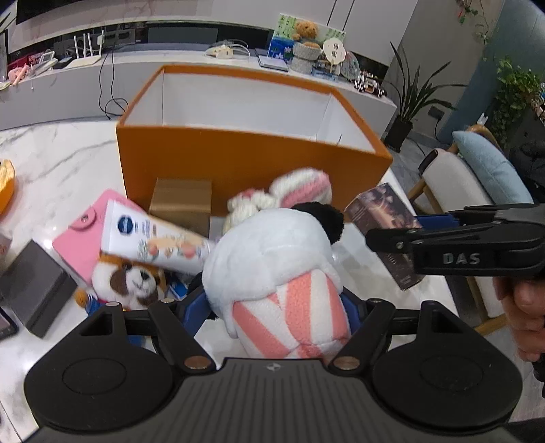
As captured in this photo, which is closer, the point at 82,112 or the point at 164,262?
the point at 164,262

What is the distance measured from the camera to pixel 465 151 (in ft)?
2.213

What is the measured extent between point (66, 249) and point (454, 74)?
7.003 feet

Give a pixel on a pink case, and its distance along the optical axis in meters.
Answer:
(85, 239), 0.212 meters

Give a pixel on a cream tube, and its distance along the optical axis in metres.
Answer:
(157, 239), 0.185 metres

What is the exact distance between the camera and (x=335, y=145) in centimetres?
22.2

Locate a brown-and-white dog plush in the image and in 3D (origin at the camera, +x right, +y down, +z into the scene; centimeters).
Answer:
(133,279), at (-10.3, 3.8, 16.5)

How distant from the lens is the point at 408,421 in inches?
1.43

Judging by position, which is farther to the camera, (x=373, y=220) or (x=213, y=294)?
(x=373, y=220)

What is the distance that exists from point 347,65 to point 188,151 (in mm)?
1347

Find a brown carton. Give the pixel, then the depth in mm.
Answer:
[182, 203], 222 mm

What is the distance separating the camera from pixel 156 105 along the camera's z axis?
0.971 feet

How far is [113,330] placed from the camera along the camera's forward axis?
6.9 cm

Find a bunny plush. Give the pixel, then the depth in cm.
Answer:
(300,191), 21.6 cm

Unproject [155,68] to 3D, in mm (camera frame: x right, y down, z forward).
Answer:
(-562, -763, 944)

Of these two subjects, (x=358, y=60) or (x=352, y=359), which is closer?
(x=352, y=359)

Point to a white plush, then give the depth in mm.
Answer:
[273,245], 112 mm

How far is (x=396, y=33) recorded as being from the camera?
1.029 metres

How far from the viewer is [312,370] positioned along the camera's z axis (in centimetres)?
5.8

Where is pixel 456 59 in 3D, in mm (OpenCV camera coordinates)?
(1287, -1181, 1117)

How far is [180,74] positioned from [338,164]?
0.286m

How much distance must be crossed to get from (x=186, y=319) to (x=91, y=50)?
1580mm

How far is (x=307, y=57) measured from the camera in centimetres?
110.8
